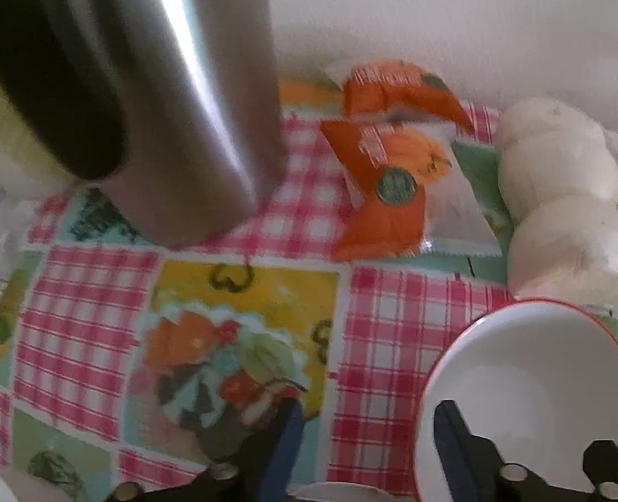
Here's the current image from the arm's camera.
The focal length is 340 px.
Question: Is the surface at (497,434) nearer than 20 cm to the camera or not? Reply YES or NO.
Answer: YES

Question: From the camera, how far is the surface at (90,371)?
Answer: 17 cm

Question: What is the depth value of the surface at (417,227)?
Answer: 17 cm

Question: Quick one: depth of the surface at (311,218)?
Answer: 21 cm

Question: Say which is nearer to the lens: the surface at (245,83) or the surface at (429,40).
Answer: The surface at (245,83)

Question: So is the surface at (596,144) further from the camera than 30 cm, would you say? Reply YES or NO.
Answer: NO

